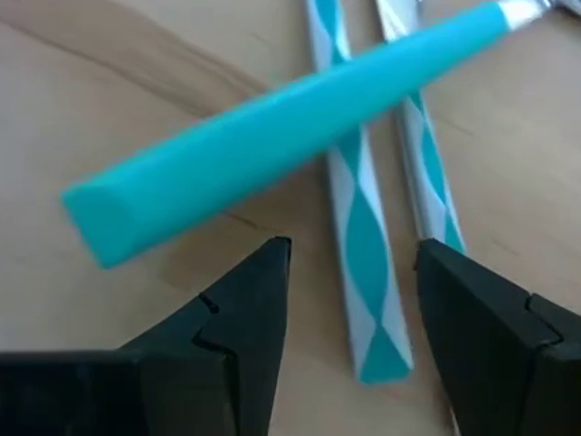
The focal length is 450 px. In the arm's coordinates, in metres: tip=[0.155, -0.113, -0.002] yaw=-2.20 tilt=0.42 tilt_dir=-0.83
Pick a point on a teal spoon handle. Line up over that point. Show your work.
Teal spoon handle: pixel (190, 175)
Where the gripper would land: (357, 260)
Error right in the picture ≈ -0.039 m
Error up in the picture ≈ 0.019 m
Picture right, in the arm's axes = (cos(yaw), sin(yaw)) = (cos(-2.20), sin(-2.20)) = (-0.589, -0.808)
Picture up, in the arm's axes = (-sin(yaw), cos(yaw)) = (0.808, -0.589)
Move = error right × picture right + error up × picture up = -0.039 × (-0.589, -0.808) + 0.019 × (0.808, -0.589) = (0.038, 0.020) m
Goal = tip + move = (0.155, -0.113) + (0.038, 0.020) = (0.193, -0.093) m
Distance to move = √(0.038² + 0.020²) = 0.043 m
Lined up before moving (within 0.02 m)? 0.043 ≥ 0.02, so no
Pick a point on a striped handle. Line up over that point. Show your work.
Striped handle: pixel (375, 319)
Where the gripper would land: (357, 260)
Error right in the picture ≈ 0.005 m
Error up in the picture ≈ -0.015 m
Picture right, in the arm's axes = (cos(yaw), sin(yaw)) = (cos(-2.20), sin(-2.20)) = (-0.589, -0.808)
Picture up, in the arm's axes = (-sin(yaw), cos(yaw)) = (0.808, -0.589)
Move = error right × picture right + error up × picture up = 0.005 × (-0.589, -0.808) + (-0.015) × (0.808, -0.589) = (-0.015, 0.005) m
Goal = tip + move = (0.155, -0.113) + (-0.015, 0.005) = (0.140, -0.108) m
Distance to move = √((-0.015)² + 0.005²) = 0.016 m
Lined up before moving (within 0.02 m)? 0.016 < 0.02, so yes
